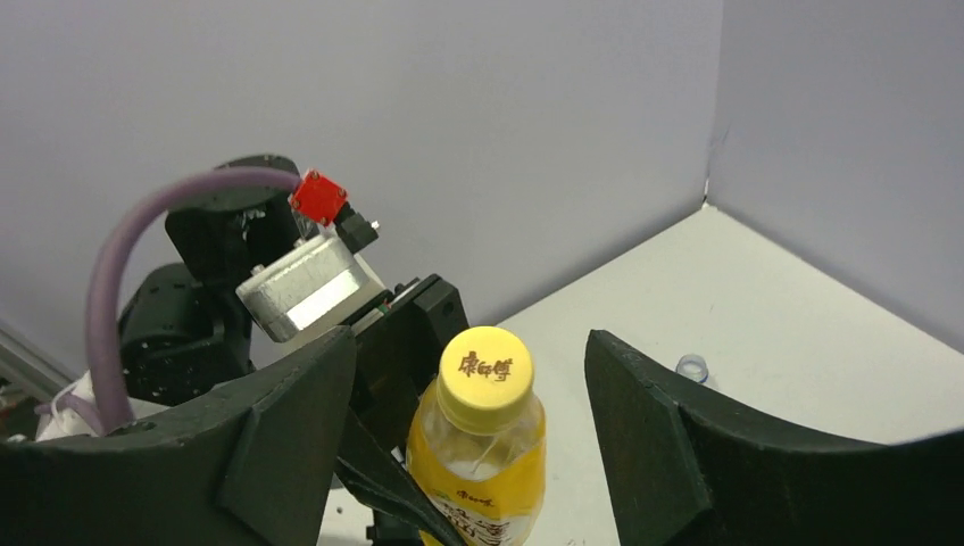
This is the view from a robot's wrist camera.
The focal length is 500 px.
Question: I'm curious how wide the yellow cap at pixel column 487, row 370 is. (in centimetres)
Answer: 3.0 centimetres.

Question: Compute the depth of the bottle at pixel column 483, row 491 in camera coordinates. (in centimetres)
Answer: 19.4 centimetres.

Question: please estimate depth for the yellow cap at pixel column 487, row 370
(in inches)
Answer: 6.2 inches.

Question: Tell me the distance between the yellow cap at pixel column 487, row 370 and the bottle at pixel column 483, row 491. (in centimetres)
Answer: 6.6 centimetres.

